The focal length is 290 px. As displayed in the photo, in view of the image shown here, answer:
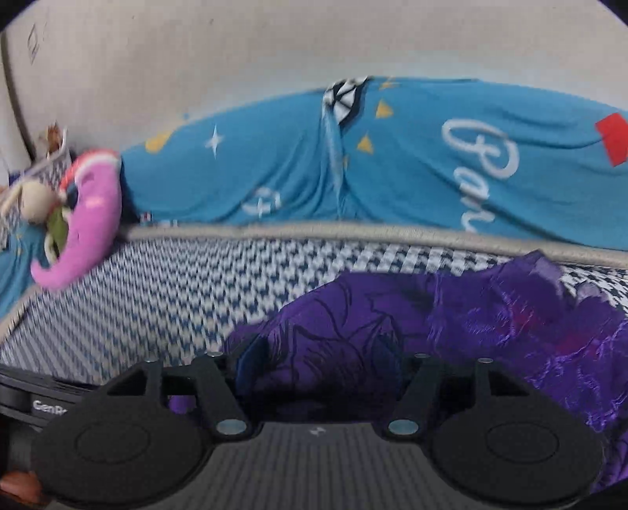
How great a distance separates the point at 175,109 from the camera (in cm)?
48.2

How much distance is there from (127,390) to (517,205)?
34.1 cm

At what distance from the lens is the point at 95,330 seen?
0.337 metres

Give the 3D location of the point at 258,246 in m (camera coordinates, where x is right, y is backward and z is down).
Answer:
(-0.077, -0.381, -0.034)

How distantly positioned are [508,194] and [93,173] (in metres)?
0.707

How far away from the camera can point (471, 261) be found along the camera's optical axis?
26.5 centimetres

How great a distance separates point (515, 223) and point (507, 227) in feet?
0.038

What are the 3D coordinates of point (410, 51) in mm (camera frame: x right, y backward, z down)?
(120, -281, -283)

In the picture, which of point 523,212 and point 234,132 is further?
point 234,132

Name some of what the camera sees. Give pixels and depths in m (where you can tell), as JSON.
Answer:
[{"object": "beige cloth doll", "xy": [35, 198]}, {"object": "glossy pink plush toy", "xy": [92, 220], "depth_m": 0.425}, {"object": "plain off-white wall", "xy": [236, 51], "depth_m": 0.363}]

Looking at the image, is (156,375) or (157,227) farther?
(157,227)

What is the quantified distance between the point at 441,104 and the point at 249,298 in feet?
0.956

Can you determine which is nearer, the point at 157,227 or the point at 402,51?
the point at 402,51

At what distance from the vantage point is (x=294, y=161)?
1.149 feet

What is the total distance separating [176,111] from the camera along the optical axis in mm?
484

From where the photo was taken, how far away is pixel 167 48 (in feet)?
1.263

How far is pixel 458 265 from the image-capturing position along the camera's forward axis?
0.266 metres

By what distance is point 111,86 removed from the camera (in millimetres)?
486
